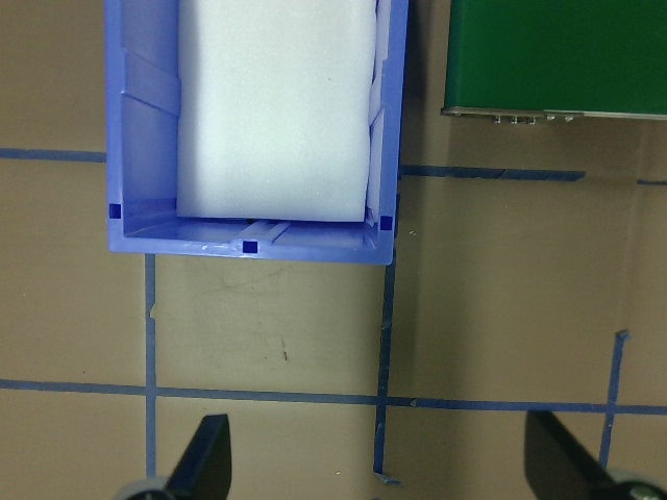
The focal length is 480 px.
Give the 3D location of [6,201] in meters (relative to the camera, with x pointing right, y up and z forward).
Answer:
(-0.326, 0.048, 0.473)

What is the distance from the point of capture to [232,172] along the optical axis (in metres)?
0.43

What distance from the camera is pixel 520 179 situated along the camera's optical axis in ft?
1.52

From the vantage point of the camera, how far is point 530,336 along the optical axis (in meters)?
0.48

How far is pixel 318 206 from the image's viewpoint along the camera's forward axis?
1.429 ft

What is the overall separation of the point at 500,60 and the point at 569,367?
12.16 inches

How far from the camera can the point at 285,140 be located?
0.43 m

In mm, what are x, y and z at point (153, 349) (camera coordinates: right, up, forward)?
(-188, -101, 493)

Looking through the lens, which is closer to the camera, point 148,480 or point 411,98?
point 411,98

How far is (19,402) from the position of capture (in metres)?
0.50

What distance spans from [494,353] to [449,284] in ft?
0.28

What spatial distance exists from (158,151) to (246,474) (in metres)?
0.34

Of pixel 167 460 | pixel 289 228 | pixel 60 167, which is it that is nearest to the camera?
pixel 289 228

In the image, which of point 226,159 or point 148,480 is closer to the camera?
point 226,159

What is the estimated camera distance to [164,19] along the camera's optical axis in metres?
0.39

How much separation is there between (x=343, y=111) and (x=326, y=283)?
0.545ft

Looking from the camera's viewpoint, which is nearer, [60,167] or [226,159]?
[226,159]

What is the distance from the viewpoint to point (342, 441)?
50.4 cm

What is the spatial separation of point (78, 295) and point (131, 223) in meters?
0.19

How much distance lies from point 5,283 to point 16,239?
4.8 centimetres

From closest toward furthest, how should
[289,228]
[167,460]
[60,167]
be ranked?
1. [289,228]
2. [60,167]
3. [167,460]

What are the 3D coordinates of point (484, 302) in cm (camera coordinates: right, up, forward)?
(14.6, -5.2, 48.1)

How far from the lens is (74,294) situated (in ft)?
1.59
